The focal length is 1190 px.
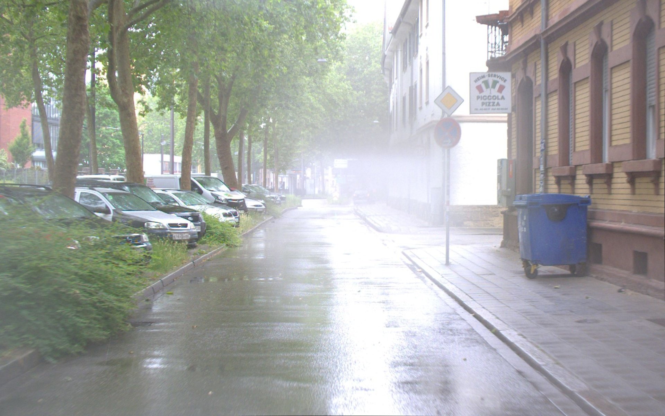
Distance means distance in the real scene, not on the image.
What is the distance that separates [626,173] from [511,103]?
863 cm

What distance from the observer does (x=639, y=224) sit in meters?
16.4

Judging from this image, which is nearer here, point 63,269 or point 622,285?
point 63,269

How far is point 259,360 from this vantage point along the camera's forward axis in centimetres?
1053

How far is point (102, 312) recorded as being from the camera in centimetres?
1178

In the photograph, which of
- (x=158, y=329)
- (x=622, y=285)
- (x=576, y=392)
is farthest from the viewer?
(x=622, y=285)

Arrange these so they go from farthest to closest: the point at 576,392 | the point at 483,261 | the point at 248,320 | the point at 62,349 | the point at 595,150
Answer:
the point at 483,261
the point at 595,150
the point at 248,320
the point at 62,349
the point at 576,392

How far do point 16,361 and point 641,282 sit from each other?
9.31 meters

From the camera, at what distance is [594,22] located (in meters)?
19.3

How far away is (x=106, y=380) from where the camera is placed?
938 centimetres

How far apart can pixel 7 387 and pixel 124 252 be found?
484 cm

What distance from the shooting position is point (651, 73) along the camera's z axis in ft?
53.2

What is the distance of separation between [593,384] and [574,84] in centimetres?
1297

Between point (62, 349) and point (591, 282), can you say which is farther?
point (591, 282)

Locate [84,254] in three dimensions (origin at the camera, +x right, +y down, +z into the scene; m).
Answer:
(-2.68, 0.55, 12.92)

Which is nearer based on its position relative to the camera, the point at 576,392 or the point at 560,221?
the point at 576,392

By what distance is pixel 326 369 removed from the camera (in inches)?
398

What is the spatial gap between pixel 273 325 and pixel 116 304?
1.85 meters

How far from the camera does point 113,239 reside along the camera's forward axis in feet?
44.8

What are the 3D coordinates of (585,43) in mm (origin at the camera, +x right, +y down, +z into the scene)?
(4326, -2704, 20149)

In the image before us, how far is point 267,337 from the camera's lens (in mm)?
11995

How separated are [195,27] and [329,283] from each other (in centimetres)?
1596

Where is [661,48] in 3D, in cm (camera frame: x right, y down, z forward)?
(451, -210, 1615)
